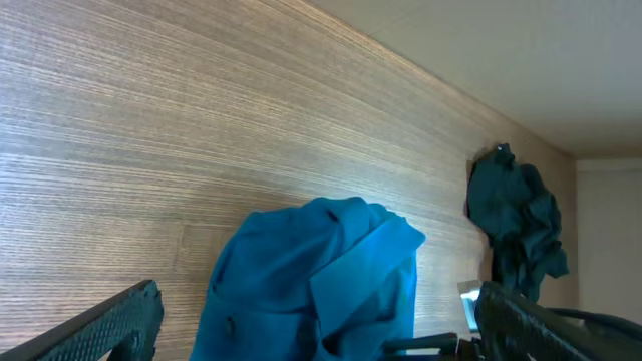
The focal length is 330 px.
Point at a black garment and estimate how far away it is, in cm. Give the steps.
Location: (514, 211)
Opposite edges: (490, 152), (540, 282)
Apparent size = √((540 − 490)² + (282 − 152)²) = 139 px
True size ≈ 24.9 cm
Depth = focal length × true size ÷ apparent size = 330 × 24.9 ÷ 139 = 59.1 cm
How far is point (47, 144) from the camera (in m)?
0.245
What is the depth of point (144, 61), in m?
0.288
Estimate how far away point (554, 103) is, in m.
0.571
